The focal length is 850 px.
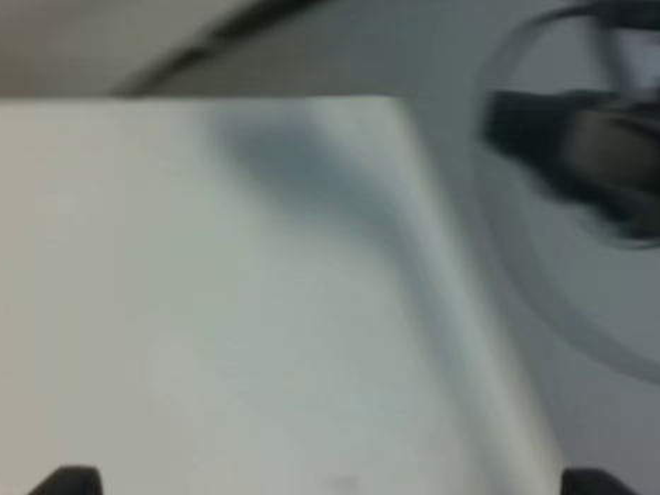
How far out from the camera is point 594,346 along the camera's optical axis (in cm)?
117.4

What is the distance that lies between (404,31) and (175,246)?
91.9cm

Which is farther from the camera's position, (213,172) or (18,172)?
(213,172)

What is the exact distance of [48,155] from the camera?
296 mm

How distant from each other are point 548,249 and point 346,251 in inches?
27.43

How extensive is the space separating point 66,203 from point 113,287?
0.034m

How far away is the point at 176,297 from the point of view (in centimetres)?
33.6

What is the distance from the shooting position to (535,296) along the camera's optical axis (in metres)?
1.173

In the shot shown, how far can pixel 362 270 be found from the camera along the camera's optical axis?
517 millimetres

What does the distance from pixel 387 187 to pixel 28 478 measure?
40.4cm

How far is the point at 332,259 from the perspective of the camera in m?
0.486

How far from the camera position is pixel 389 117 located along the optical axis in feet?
2.199

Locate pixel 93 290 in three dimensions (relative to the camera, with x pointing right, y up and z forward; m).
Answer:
(-0.082, -0.015, 0.294)

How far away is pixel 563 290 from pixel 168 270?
0.906 meters

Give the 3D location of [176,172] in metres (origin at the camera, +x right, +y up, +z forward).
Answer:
(-0.067, 0.033, 0.372)

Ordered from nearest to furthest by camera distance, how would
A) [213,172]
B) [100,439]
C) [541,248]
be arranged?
[100,439]
[213,172]
[541,248]

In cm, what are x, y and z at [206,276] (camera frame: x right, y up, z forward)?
(-5.3, -1.2, 36.2)

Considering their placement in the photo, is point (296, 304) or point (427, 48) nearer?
point (296, 304)

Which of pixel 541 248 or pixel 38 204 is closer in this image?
pixel 38 204

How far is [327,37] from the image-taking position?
1.231m

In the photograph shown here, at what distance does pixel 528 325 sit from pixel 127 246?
3.096ft

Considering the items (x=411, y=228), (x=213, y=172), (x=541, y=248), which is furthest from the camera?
(x=541, y=248)

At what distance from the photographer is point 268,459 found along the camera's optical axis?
0.352 metres
